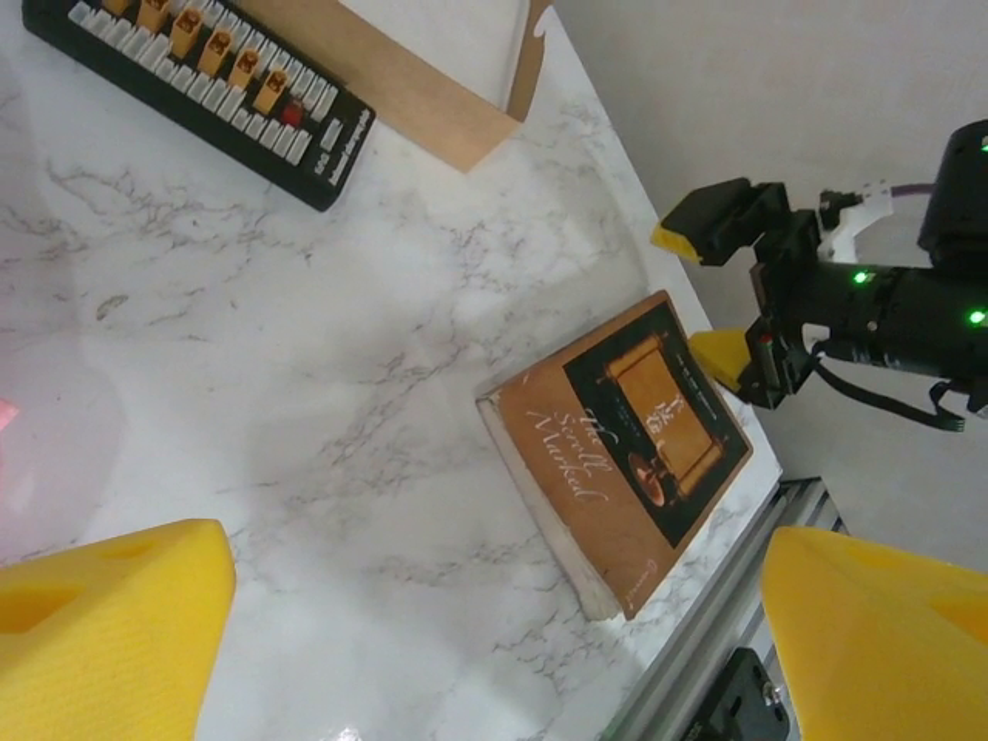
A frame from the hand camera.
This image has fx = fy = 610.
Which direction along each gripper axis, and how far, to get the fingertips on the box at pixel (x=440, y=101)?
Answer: left 3.5 centimeters, up 3.7 centimeters, forward 29.6 centimeters
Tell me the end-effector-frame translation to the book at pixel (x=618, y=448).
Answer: right 7.5 centimeters, down 16.1 centimeters, forward 24.1 centimeters
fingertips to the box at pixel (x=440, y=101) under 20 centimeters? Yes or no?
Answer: no
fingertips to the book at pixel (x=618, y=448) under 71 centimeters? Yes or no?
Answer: yes
